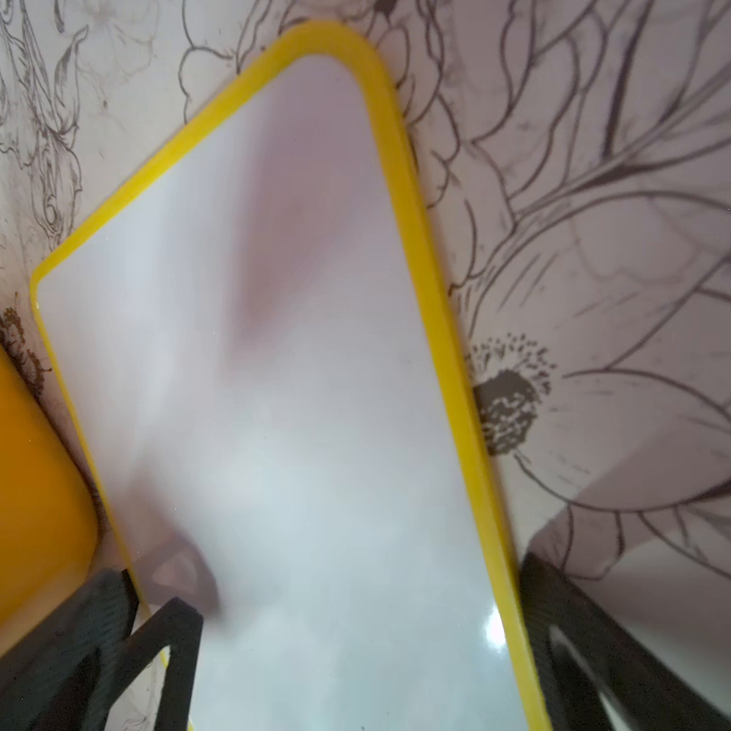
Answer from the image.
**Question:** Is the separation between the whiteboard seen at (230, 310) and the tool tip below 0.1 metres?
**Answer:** Yes

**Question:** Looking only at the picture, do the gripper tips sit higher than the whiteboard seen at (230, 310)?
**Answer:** No

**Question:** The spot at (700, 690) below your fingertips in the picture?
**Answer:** Yes

